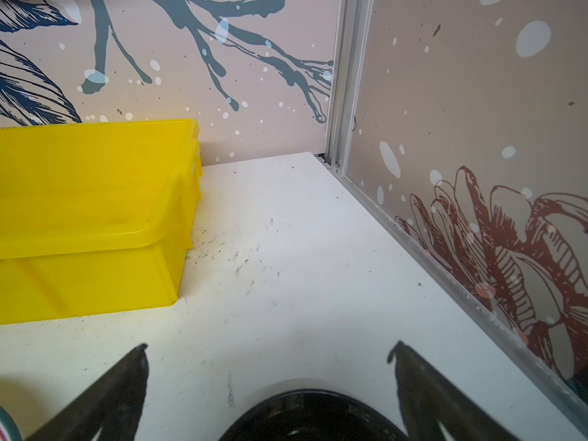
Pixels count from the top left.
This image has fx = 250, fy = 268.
From where this photo was taken, how far away is the spot at (395, 112)?
The spot at (395, 112) sits about 37.3 centimeters away.
From where this photo was taken, how far away is the spot at (483, 419)?
The spot at (483, 419) sits about 6.7 centimeters away.
From where this photo was taken, how far away is the spot at (508, 256)?
The spot at (508, 256) sits about 27.0 centimeters away.
From where this photo was taken, how far away is the spot at (53, 99)?
The spot at (53, 99) sits about 33.9 centimeters away.
From where this photo was taken, how far away is the spot at (302, 296)?
The spot at (302, 296) sits about 24.9 centimeters away.
